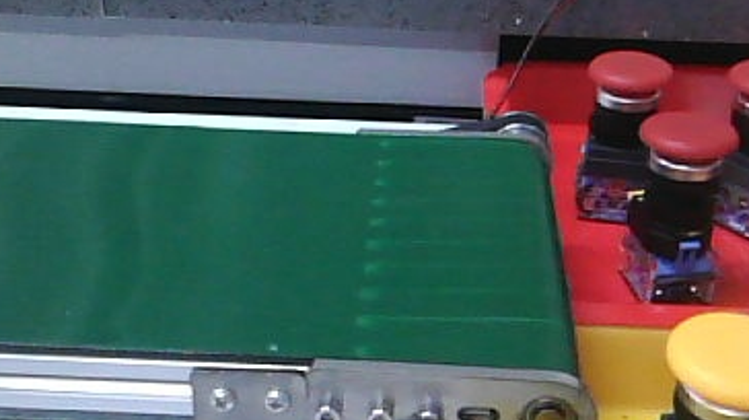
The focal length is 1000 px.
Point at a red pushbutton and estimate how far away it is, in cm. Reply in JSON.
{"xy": [630, 75], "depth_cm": 44.8}
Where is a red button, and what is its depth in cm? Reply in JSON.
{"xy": [680, 136], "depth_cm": 39.3}
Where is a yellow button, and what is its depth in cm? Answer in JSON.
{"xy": [739, 363], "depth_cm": 27.3}
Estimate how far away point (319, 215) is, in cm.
36.3
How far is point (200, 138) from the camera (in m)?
0.414
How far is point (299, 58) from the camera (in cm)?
59.1
